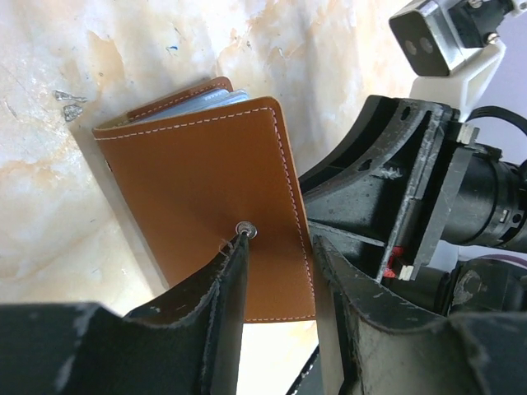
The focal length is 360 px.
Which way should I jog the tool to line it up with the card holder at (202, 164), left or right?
Left.
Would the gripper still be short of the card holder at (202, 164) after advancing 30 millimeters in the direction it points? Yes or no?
No.
